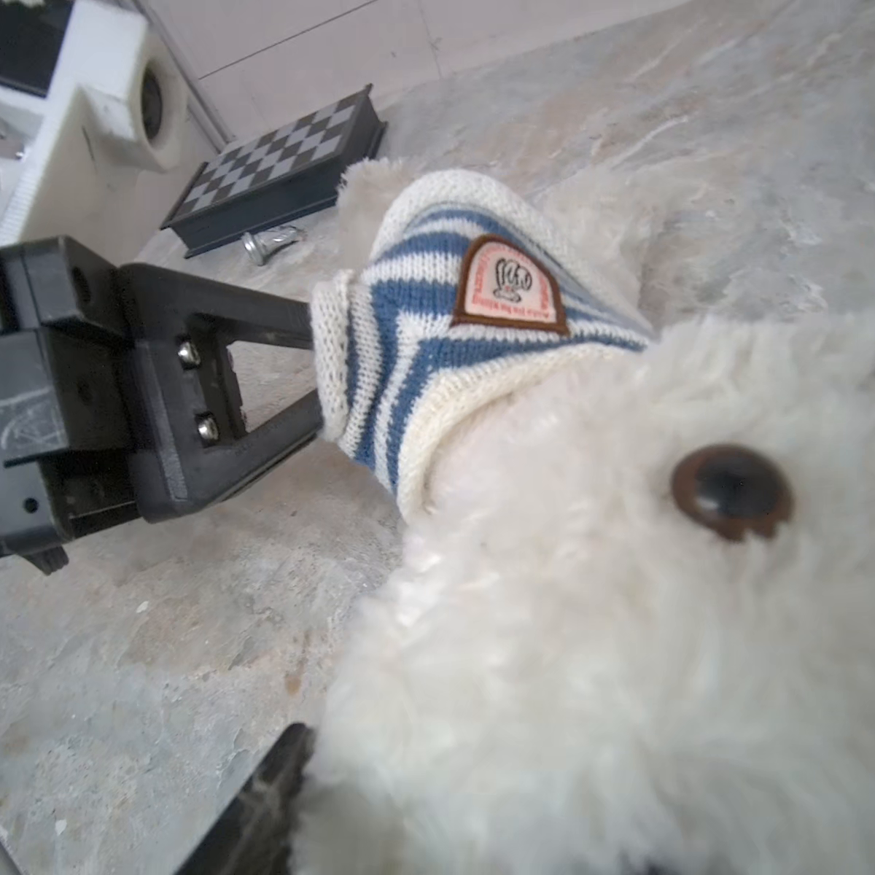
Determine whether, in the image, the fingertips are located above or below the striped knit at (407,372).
below
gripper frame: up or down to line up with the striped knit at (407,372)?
up
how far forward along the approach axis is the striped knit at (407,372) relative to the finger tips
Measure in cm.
approx. 7.2 centimeters
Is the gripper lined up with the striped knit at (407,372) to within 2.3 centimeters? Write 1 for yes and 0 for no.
0
